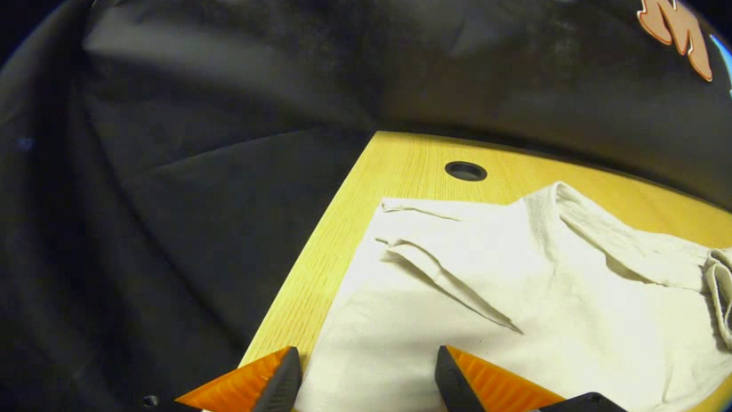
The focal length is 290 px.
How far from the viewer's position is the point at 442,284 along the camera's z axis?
7.56 inches

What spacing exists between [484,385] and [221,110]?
43.1cm

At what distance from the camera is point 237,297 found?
0.49 meters

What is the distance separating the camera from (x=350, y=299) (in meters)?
0.20

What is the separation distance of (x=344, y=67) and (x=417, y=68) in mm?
100

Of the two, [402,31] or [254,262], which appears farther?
[254,262]

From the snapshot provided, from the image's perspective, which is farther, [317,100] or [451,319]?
[317,100]

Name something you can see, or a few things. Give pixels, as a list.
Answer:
- gathered elastic waist (725, 305)

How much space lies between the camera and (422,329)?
16.9 centimetres

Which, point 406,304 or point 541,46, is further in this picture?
point 541,46

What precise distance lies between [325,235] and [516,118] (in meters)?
0.34

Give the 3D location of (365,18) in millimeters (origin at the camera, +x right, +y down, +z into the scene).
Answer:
(-3, -285, 301)

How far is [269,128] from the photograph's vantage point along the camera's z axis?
382mm

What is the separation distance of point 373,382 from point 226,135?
0.39m

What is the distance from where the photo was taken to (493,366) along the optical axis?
0.347 ft

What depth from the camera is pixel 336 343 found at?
162mm

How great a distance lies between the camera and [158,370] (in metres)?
0.26

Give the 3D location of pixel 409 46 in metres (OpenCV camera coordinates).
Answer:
(0.056, -0.246, 0.326)
